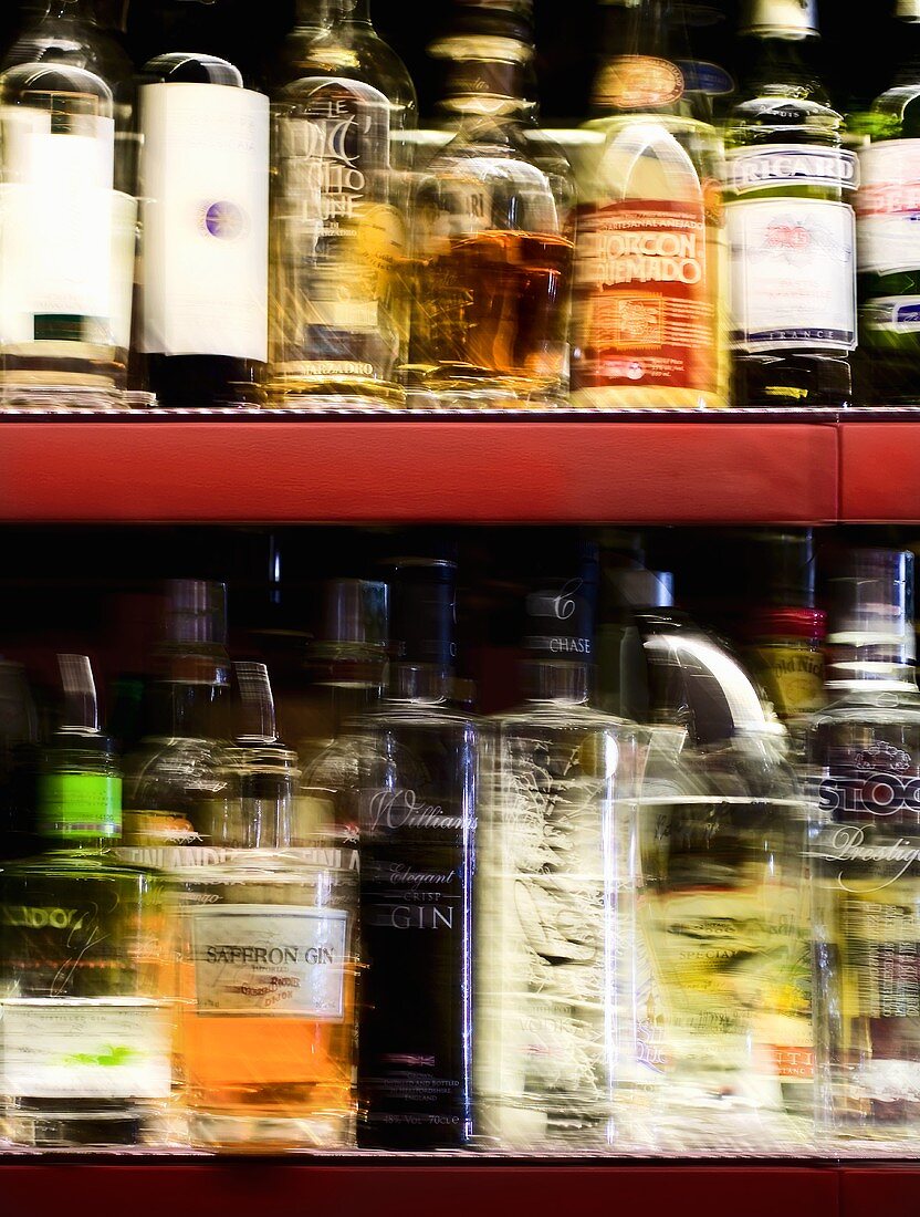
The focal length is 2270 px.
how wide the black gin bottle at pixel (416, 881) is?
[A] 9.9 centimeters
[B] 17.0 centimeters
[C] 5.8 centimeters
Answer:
C
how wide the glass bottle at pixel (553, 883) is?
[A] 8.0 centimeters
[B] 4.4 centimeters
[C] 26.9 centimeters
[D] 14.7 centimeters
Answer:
A
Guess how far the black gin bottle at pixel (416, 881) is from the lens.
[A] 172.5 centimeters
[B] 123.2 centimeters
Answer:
B
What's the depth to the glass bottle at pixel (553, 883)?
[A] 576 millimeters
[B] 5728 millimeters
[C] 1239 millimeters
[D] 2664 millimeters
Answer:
C
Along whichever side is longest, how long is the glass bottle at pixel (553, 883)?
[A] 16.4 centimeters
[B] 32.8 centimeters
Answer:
B
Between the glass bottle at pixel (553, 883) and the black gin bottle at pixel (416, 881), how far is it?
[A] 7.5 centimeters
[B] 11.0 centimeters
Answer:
A
